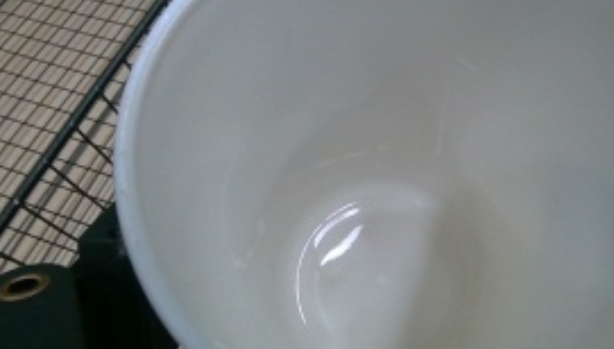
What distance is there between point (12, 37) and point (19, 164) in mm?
99

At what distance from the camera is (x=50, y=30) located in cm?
31.4

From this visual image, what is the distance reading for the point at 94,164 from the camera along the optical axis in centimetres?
26.2

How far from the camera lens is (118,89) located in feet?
0.932

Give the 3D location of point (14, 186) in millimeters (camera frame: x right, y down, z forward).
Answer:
(-146, 6, 260)

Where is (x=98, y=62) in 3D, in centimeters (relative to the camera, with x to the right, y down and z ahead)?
(-12.2, -6.7, 29.6)

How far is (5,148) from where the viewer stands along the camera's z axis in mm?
273

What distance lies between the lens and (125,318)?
0.077 metres

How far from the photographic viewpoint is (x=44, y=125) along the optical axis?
0.277 metres

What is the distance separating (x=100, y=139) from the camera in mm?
268

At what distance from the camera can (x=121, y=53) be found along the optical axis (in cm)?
15.8

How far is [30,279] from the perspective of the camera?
7.0 centimetres

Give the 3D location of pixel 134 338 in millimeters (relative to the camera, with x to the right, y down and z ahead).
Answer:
(-26, 25, 79)
